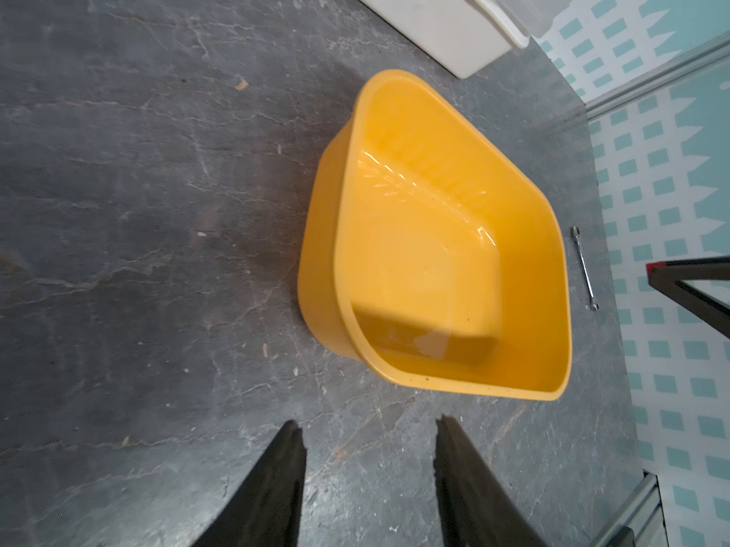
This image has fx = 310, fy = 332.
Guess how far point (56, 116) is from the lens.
12.7 cm

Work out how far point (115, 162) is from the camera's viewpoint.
13.8 cm

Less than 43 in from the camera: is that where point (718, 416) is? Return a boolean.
true

